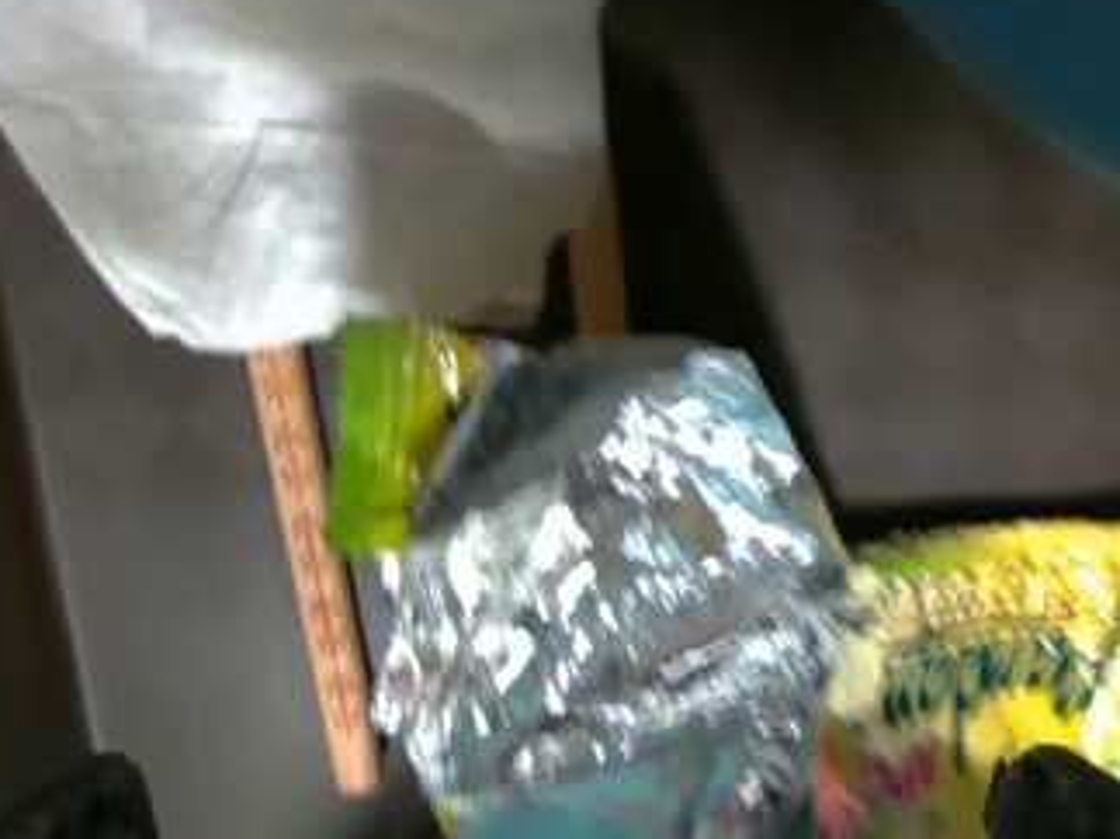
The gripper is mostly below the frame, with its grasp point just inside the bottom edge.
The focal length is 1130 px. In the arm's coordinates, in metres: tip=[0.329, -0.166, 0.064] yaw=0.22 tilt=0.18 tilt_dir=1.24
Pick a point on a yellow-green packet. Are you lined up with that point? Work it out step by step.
Yellow-green packet: at (1059, 632)
Spot straight below the gripper: (536, 585)
Gap right in the image: about 0.081 m
Gap up in the image: about -0.022 m
Image right, in the arm's axes = (cos(yaw), sin(yaw)) = (cos(0.22), sin(0.22)) = (0.976, 0.218)
Image up, in the arm's axes = (-sin(yaw), cos(yaw)) = (-0.218, 0.976)
Move = gap right * image right + gap up * image up = 0.081 * (0.976, 0.218) + (-0.022) * (-0.218, 0.976) = (0.084, -0.004) m
New position = tip + move = (0.329, -0.166) + (0.084, -0.004) = (0.413, -0.170) m
Distance to move = sqrt(0.084^2 + (-0.004)^2) = 0.084 m
Lined up (within 0.02 m)? 0.084 >= 0.02, so no
